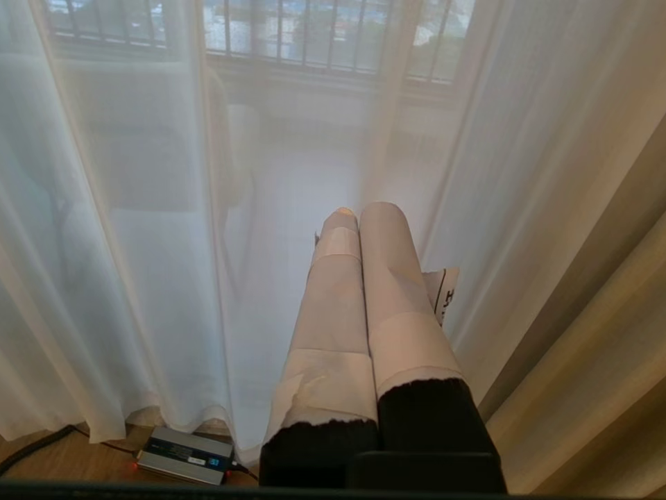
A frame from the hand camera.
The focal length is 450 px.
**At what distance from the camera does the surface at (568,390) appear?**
Roughly 611 mm from the viewpoint.

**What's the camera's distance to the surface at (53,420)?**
I'd estimate 1028 mm.

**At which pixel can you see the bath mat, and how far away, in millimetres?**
I don't see any bath mat in this image.

